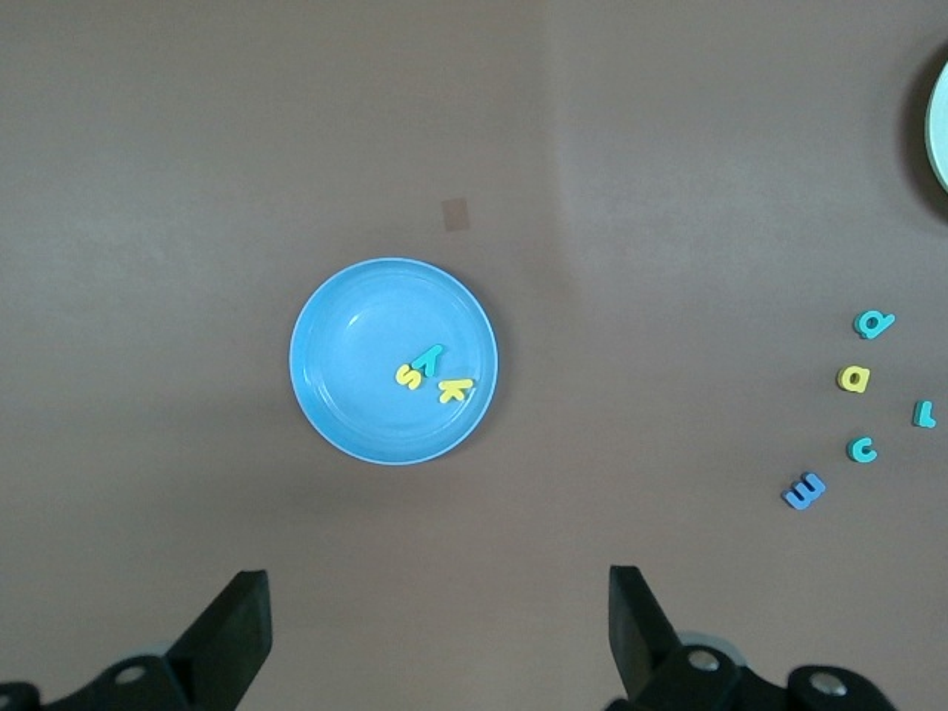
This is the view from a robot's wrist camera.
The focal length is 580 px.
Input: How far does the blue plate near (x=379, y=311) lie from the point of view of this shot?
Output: about 21.9 inches
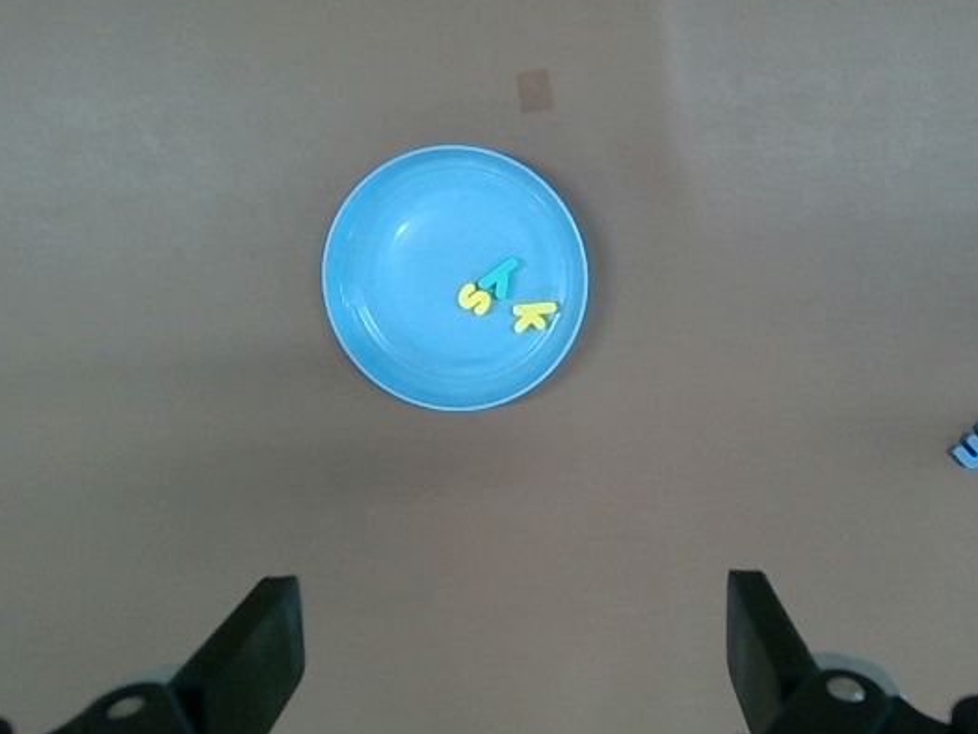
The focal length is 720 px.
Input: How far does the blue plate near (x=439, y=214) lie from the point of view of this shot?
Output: about 21.4 inches
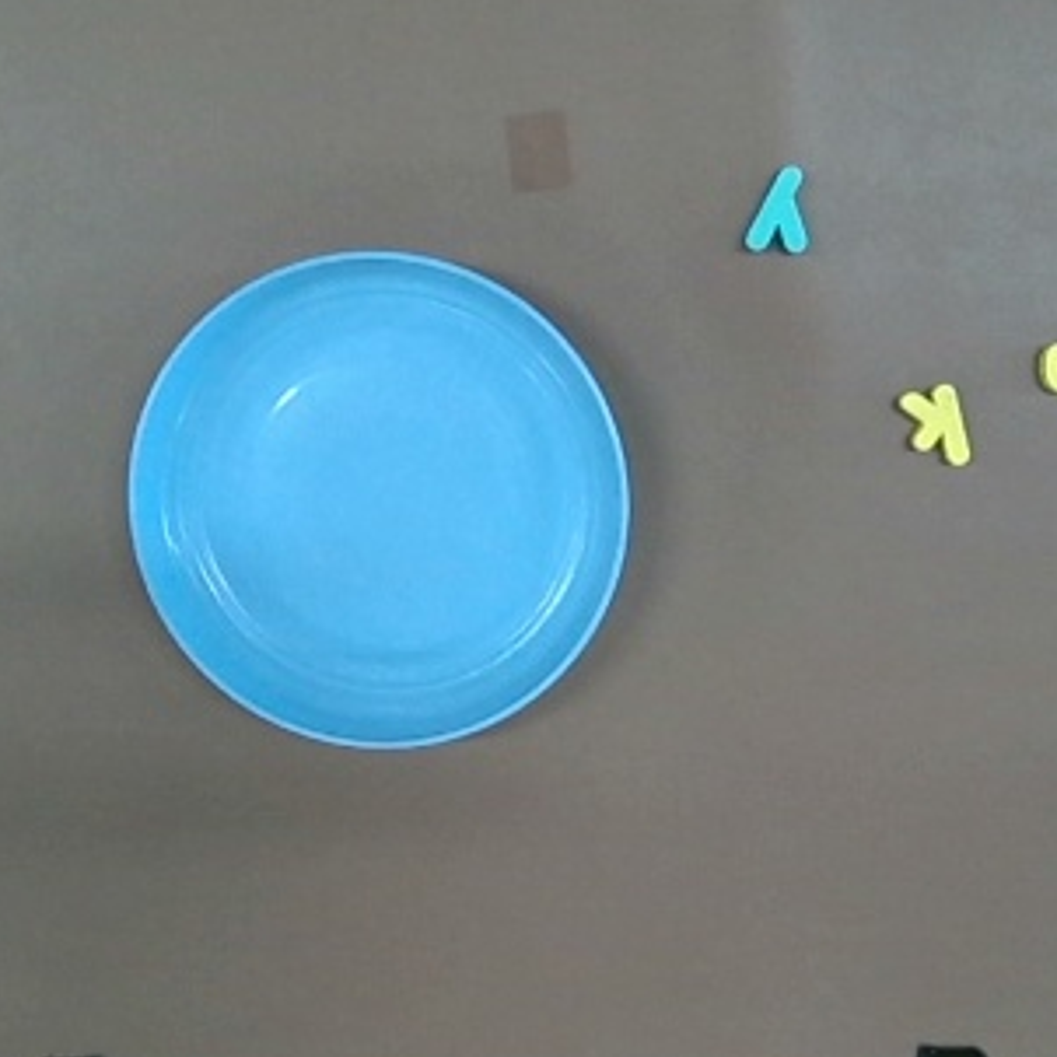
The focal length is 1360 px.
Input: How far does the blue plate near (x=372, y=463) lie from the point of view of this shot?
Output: about 21.7 inches
